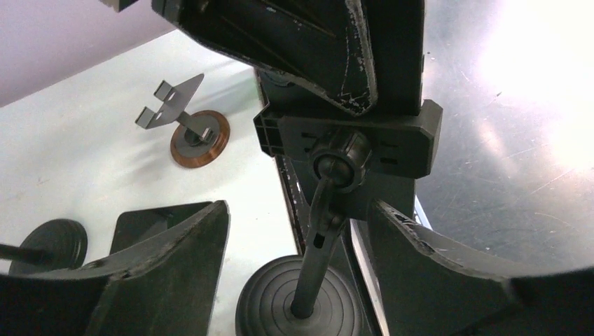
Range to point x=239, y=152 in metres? About 0.407 m
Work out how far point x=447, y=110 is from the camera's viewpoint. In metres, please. About 0.345 m
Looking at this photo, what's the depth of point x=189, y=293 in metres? About 0.098 m
